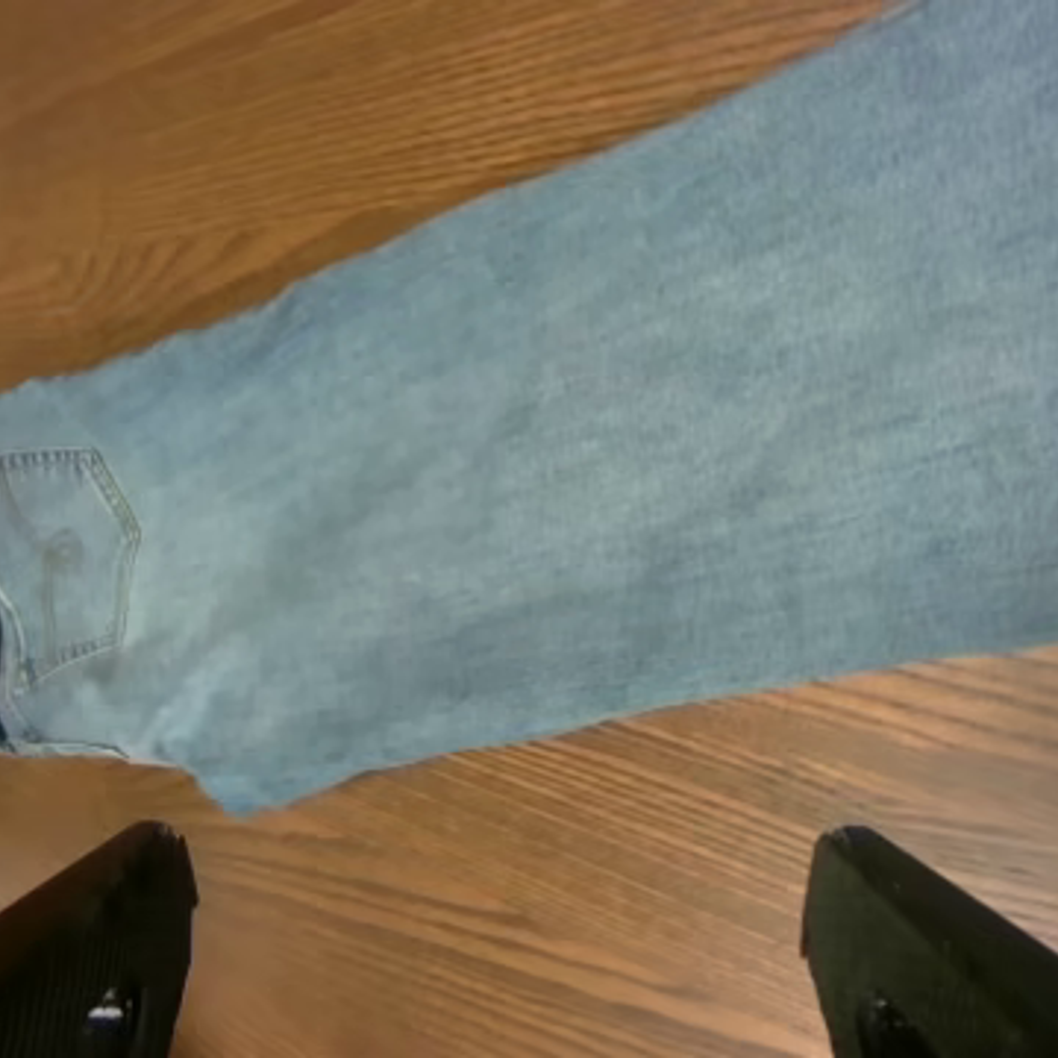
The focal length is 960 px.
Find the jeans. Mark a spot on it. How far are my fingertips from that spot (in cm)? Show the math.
Where the fingertips would meet: pixel (494, 874), depth ≈ 9.5 cm
Jeans: pixel (927, 368), depth ≈ 26.4 cm
Ahead = object depth - fingertip depth = 26.4 - 9.5 = 16.9 cm
Right of the fingertips ≈ 12.0 cm
Down from the fingertips ≈ -7.8 cm
Straight-line distance = √(ahead² + right² + down²) = √(16.9² + 12.0² + (-7.8)²) = 22.1 cm
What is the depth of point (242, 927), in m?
0.517
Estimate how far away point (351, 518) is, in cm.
42.3
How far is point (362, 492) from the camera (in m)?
0.417
